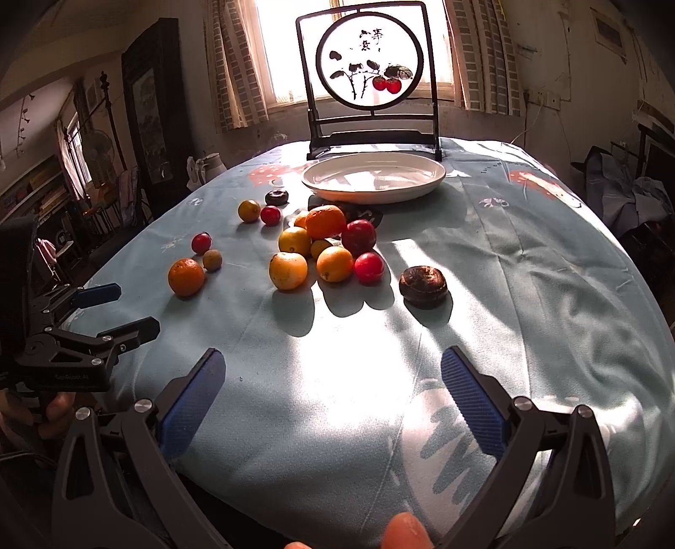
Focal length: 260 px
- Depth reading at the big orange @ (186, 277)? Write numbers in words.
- twenty-six centimetres
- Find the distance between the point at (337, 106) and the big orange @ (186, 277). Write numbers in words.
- one hundred twenty-five centimetres
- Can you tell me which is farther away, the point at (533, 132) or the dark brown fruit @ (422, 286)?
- the point at (533, 132)
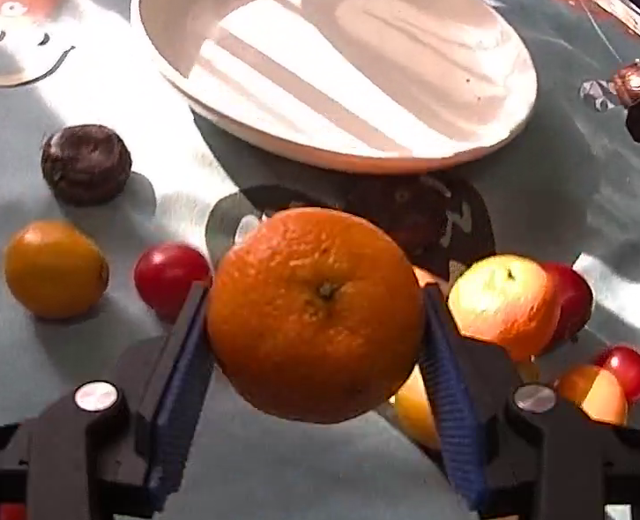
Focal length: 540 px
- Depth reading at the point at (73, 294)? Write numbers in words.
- nineteen centimetres
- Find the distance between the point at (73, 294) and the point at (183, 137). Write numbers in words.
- eleven centimetres
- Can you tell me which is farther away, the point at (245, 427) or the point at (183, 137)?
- the point at (183, 137)
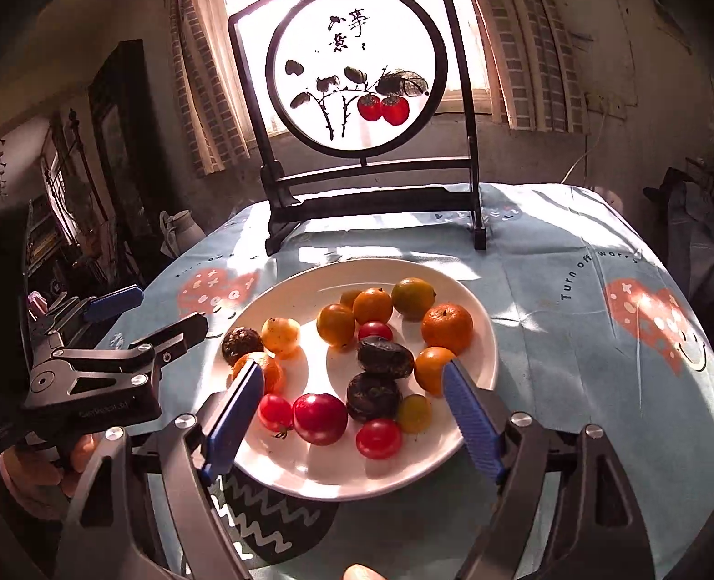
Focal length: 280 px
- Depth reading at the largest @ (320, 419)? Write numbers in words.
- seventeen centimetres
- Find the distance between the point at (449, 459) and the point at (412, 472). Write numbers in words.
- five centimetres
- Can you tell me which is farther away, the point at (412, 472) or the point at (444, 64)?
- the point at (444, 64)
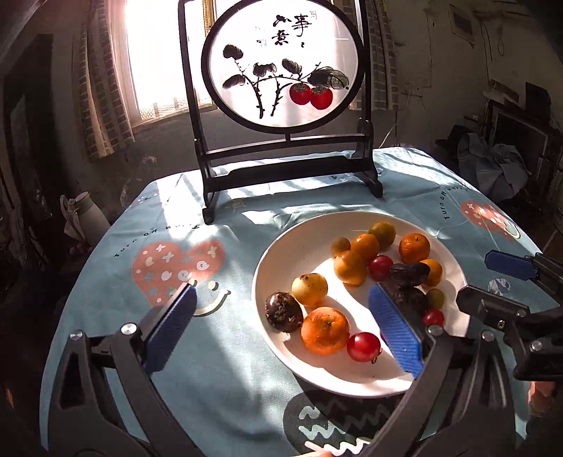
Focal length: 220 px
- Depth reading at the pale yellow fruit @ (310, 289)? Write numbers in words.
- twenty-one centimetres
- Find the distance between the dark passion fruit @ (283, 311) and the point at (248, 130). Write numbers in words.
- ninety-three centimetres
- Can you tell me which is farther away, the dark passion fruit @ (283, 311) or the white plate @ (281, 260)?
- the white plate
